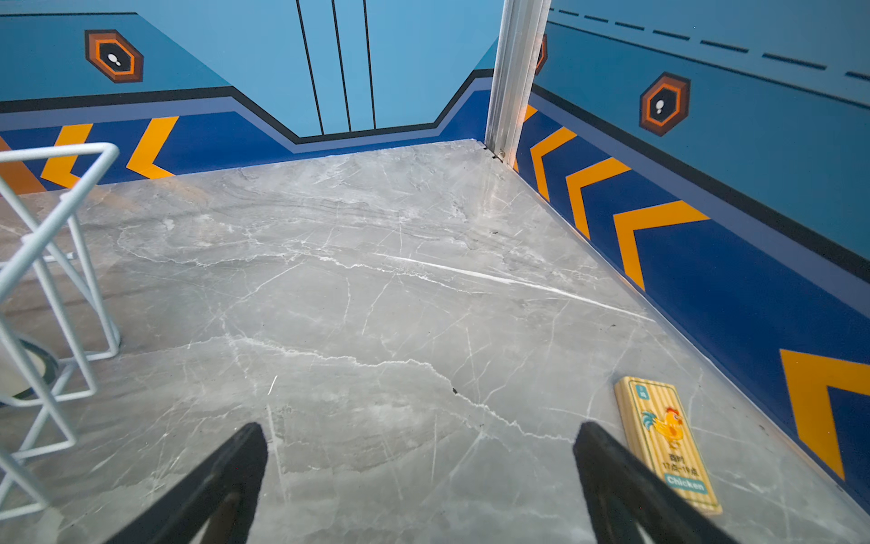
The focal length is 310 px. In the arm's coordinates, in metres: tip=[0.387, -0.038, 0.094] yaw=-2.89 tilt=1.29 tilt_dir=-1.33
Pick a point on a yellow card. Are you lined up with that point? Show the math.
Yellow card: pixel (668, 443)
Going straight down, the gripper lands at: (419, 502)
Gap right in the image ≈ 0.131 m
Gap up in the image ≈ 0.021 m
Image right, in the arm's axes = (cos(yaw), sin(yaw)) = (cos(-2.89), sin(-2.89)) = (-0.969, -0.249)
Image up, in the arm's axes = (-sin(yaw), cos(yaw)) = (0.249, -0.969)
Move = gap right * image right + gap up * image up = 0.131 * (-0.969, -0.249) + 0.021 * (0.249, -0.969) = (-0.122, -0.053) m
Goal = tip + move = (0.387, -0.038) + (-0.122, -0.053) = (0.265, -0.091) m
Length of the move = sqrt((-0.122)^2 + (-0.053)^2) = 0.133 m
Lined up (within 0.02 m)? 0.133 >= 0.02, so no
